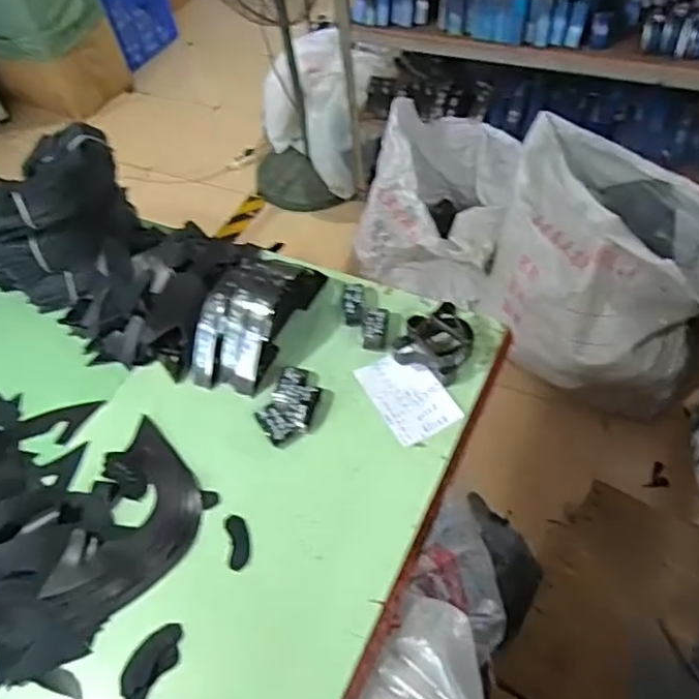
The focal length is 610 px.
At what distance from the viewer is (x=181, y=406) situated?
93.3cm

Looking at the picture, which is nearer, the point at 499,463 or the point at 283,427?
the point at 283,427

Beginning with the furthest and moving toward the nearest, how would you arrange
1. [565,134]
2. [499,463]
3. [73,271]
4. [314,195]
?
[314,195] → [499,463] → [565,134] → [73,271]

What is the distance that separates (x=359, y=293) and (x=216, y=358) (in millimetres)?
251

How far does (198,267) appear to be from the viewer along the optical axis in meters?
1.028

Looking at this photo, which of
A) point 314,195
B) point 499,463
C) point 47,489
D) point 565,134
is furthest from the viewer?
point 314,195

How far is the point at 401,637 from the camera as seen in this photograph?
0.751 meters

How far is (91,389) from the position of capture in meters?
0.996

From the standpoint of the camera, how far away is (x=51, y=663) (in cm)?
73.8

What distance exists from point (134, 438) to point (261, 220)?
58.63 inches

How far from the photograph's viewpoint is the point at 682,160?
1.538 m

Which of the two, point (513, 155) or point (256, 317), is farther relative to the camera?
point (513, 155)

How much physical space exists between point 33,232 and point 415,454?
2.302ft

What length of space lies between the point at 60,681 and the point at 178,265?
1.958ft

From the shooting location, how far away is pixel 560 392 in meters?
1.606

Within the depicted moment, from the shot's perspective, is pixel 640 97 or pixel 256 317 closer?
pixel 256 317

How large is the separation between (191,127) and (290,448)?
215.8 centimetres

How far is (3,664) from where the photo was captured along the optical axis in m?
0.740

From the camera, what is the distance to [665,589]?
1.308 meters

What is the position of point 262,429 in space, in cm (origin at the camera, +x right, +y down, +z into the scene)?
(-12.5, 11.5, 88.9)

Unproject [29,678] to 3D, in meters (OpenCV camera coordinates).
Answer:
(-0.366, 0.377, 0.731)

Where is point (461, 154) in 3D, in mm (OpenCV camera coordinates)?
(329, -570, 1758)

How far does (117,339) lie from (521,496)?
1.110m
